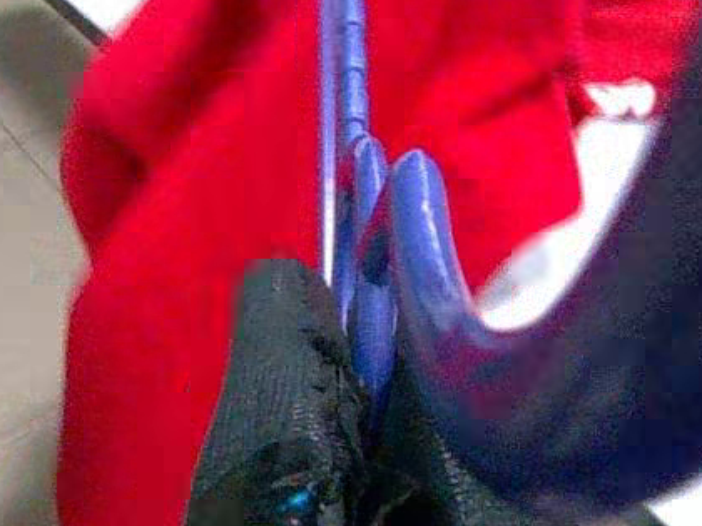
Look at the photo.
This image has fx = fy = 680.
Find the distance between the point at 325,346 and the camera. Answer in a sentence.
Answer:
The point at 325,346 appears at a camera distance of 7.0cm.
Straight-line distance, the point at 325,346 to the point at 59,2? Answer in a sentence.
Answer:
Measured in 3D, the distance from the point at 325,346 to the point at 59,2 is 47.3cm.
Tell me the distance between the point at 79,4 and the point at 278,403. Answer in a sentence.
Answer:
The segment joining the point at 79,4 and the point at 278,403 has a length of 46.3cm.
how far away is the point at 661,137 from the camera in this shot
Answer in a sentence.
Answer:
The point at 661,137 has a depth from the camera of 4.9cm.
depth from camera for the point at 443,491
Answer in a sentence.
Answer:
The camera sees the point at 443,491 at a depth of 6.2cm.
Depth-wise, which is further back, the point at 278,403 or the point at 59,2? Answer in a sentence.
Answer:
Of the point at 278,403 and the point at 59,2, the more distant from the viewpoint is the point at 59,2.
So how far away from us is the point at 666,511 in this picture? Answer in a sentence.
Answer:
The camera sees the point at 666,511 at a depth of 29.5cm.
